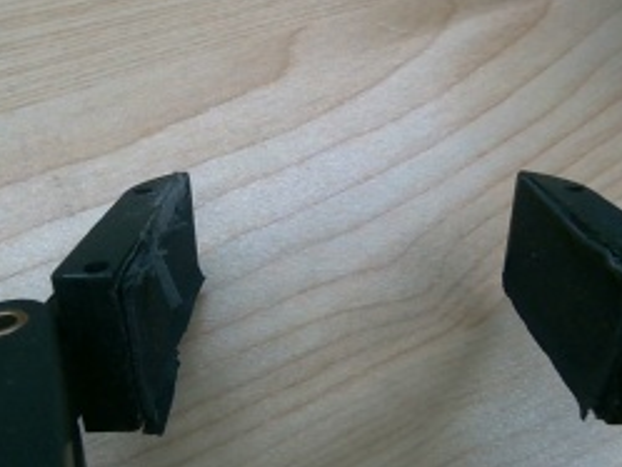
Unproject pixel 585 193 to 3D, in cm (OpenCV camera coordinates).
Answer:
(4.4, -0.6, 8.7)

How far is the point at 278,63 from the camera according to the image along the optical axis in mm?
138

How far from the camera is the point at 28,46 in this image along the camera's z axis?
0.432ft

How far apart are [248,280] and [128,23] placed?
77 millimetres

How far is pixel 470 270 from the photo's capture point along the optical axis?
11.8 centimetres

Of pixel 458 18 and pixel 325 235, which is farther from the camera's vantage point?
pixel 458 18

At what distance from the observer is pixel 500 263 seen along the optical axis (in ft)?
0.393

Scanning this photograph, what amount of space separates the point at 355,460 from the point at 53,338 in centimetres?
5.9

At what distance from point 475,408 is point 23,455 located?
0.081 m

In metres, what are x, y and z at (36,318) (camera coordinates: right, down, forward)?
(-0.034, 0.011, 0.068)

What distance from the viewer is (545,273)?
3.40 inches

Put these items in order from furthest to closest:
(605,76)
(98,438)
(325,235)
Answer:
(605,76)
(325,235)
(98,438)

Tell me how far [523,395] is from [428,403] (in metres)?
0.020

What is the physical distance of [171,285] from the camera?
0.273 ft

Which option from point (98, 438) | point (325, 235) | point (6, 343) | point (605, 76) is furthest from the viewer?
point (605, 76)

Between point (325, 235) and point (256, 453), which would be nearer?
point (256, 453)

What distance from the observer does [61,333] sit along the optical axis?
0.069m

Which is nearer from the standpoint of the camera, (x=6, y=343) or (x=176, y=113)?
(x=6, y=343)

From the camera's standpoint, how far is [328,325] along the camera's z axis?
10.9 centimetres

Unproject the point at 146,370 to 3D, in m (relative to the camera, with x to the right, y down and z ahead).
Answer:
(-0.022, 0.018, 0.073)

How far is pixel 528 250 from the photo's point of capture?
3.61 inches

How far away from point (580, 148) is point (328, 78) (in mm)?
67

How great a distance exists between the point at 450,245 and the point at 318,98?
4.9 cm
